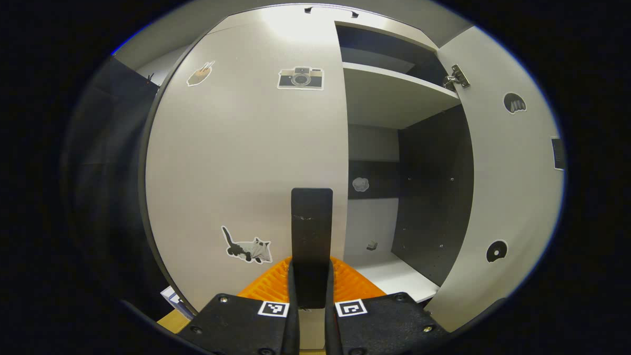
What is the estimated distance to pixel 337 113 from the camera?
0.514ft

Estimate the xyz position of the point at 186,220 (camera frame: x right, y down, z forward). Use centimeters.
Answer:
(-14.4, 5.5, 14.2)

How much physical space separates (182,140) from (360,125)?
425 millimetres

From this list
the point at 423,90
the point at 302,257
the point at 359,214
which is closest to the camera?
the point at 302,257

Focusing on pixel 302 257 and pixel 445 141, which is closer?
pixel 302 257

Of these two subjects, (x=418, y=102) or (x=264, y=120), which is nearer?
(x=264, y=120)

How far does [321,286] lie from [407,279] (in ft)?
1.10

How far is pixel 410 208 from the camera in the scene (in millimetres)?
409

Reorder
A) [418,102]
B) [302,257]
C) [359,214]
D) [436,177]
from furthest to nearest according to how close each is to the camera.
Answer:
[359,214] > [436,177] > [418,102] > [302,257]

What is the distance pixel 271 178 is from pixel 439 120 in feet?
1.22

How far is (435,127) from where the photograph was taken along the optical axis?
11.69 inches

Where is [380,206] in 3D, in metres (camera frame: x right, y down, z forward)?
(0.188, 0.096, 0.451)

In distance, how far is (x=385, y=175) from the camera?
0.45 metres

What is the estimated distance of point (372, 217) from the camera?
0.45 meters

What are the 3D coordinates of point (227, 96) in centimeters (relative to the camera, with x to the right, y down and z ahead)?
(-9.6, -10.2, 14.7)

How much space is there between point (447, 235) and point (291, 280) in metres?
0.34

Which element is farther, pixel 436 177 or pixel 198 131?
pixel 436 177

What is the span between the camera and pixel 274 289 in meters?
0.09

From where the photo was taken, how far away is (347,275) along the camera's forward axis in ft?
0.35

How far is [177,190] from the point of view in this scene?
0.464 feet

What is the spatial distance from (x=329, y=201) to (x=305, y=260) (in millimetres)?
60

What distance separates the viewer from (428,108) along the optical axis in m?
0.27

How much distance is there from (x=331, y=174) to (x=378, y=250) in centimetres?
45.0
